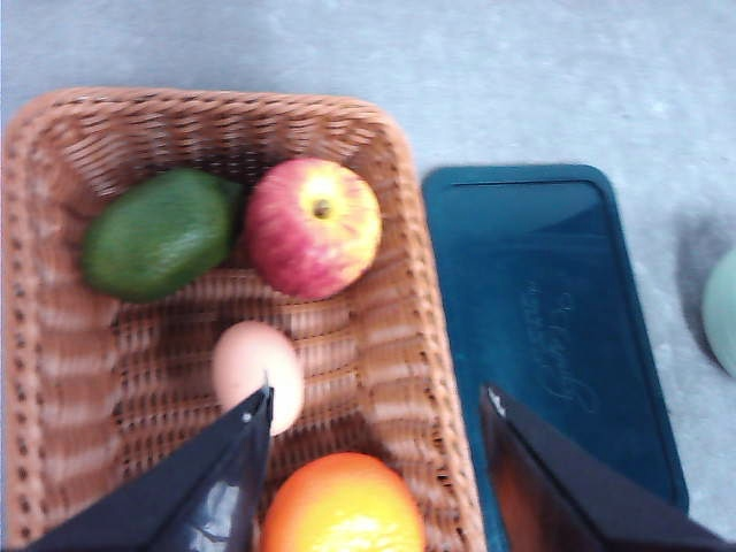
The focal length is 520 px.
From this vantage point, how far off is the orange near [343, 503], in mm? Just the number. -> 240
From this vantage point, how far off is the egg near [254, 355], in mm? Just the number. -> 261
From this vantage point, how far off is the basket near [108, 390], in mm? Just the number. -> 264
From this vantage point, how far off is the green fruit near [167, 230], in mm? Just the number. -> 245
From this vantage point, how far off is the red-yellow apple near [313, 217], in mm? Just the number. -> 255
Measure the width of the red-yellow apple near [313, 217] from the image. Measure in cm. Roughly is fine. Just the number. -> 7
